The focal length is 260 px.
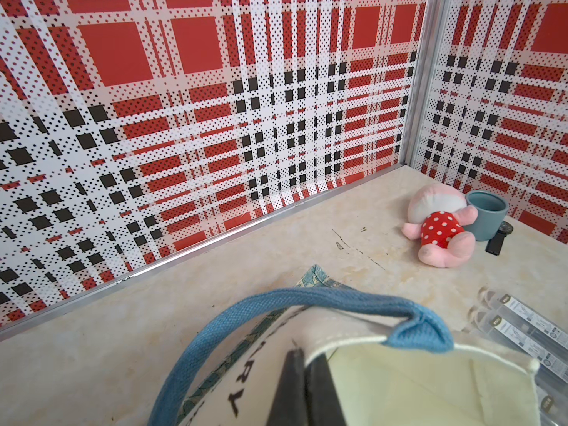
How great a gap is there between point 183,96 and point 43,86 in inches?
6.96

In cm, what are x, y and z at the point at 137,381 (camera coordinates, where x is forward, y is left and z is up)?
(37.9, 20.5, -22.3)

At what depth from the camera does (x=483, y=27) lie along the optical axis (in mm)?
537

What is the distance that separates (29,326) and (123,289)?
0.14 meters

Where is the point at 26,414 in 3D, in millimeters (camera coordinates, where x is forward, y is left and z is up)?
(365, 338, -250)

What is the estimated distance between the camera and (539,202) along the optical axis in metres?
0.55

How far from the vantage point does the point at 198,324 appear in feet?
1.43

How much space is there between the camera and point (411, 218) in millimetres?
540

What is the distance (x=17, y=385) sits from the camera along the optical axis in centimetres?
39.8

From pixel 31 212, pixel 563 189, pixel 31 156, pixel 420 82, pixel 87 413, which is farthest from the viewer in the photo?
pixel 420 82

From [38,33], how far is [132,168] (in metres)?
0.19

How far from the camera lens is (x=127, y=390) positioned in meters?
0.37

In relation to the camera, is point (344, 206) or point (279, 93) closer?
point (279, 93)

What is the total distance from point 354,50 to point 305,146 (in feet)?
0.72

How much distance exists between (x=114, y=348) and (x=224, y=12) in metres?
0.53

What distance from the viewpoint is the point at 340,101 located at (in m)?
0.62

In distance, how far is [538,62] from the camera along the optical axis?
0.48m

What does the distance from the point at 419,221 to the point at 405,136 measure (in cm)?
37.5

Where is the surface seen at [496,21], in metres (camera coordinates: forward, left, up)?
(0.515, -0.445, 0.376)

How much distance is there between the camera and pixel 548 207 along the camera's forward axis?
535mm

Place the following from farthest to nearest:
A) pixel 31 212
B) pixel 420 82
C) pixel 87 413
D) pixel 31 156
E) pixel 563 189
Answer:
1. pixel 420 82
2. pixel 563 189
3. pixel 31 212
4. pixel 31 156
5. pixel 87 413

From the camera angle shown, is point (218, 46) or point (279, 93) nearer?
point (218, 46)

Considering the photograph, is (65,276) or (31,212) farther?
(65,276)
